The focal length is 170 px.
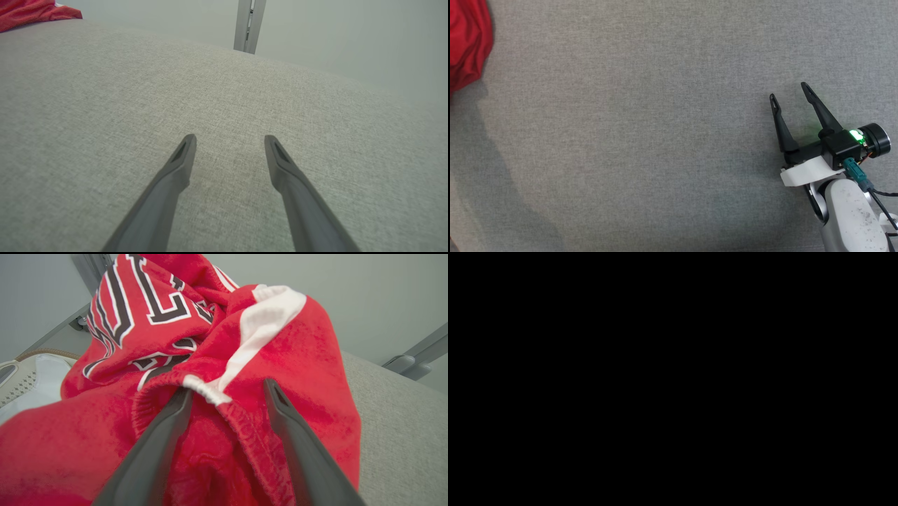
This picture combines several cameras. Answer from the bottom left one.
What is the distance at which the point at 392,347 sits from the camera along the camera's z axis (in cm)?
43.3

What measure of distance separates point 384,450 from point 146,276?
240 millimetres

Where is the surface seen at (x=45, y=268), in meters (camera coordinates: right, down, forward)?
(-0.483, -0.288, 0.425)

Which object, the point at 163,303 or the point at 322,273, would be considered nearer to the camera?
the point at 163,303

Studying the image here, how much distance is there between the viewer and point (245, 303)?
0.12 m

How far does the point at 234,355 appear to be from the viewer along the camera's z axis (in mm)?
108

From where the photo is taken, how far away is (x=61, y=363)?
0.42 m

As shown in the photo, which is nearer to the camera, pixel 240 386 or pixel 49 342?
pixel 240 386

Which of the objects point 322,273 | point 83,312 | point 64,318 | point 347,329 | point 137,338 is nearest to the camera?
point 137,338

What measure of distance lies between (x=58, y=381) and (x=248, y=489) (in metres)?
0.58

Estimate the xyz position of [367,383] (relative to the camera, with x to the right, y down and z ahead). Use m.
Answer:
(0.166, 0.011, 0.193)

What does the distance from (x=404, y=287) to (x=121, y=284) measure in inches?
20.16

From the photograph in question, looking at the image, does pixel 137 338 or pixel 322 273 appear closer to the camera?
pixel 137 338

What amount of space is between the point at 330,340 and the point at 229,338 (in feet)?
0.22

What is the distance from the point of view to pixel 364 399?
0.18 m

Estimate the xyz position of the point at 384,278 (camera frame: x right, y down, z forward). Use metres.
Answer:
(0.336, -0.200, 0.337)

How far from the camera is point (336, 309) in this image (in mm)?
420

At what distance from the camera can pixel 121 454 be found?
0.240 feet

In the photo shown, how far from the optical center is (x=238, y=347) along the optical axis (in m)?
0.11

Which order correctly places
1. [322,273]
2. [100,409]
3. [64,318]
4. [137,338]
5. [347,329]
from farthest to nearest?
[64,318]
[347,329]
[322,273]
[137,338]
[100,409]

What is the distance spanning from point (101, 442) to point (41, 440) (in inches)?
0.92

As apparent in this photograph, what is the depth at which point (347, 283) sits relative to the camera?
37.1 centimetres

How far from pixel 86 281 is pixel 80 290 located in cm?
3.8
